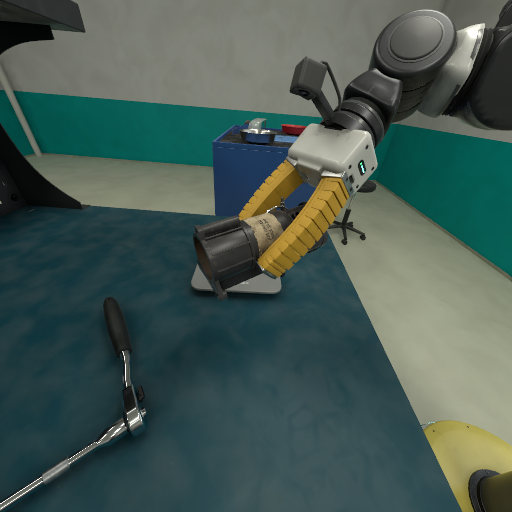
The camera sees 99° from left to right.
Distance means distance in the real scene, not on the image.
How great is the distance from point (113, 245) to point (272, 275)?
44.6 cm

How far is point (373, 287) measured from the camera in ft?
5.46

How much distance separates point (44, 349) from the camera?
0.979 ft

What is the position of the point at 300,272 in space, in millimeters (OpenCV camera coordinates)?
(98, 36, 475)

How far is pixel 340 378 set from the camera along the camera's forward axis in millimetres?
295

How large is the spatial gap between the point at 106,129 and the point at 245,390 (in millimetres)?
4978

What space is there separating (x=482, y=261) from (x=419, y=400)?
6.117 feet

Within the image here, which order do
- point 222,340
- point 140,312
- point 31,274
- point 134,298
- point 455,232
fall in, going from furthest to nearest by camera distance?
point 455,232
point 31,274
point 134,298
point 140,312
point 222,340

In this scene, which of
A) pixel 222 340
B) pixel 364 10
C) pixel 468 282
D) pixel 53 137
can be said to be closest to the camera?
pixel 222 340

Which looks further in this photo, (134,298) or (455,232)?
(455,232)

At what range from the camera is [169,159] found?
4041mm

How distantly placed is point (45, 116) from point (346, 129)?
5555 millimetres

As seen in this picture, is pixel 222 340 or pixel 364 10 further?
pixel 364 10

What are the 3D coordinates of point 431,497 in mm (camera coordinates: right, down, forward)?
(169, 233, 209)

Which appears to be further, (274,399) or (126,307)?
(126,307)

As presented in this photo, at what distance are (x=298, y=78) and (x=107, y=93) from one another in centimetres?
477.6

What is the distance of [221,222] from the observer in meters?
0.22

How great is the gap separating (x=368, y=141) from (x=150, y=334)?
37.1 centimetres

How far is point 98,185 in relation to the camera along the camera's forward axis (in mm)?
2986

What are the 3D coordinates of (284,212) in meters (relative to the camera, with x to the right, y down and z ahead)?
(0.034, -0.051, 0.256)

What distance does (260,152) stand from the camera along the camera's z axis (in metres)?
0.79

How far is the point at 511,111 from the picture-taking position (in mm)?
196

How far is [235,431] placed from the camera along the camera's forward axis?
0.787 ft
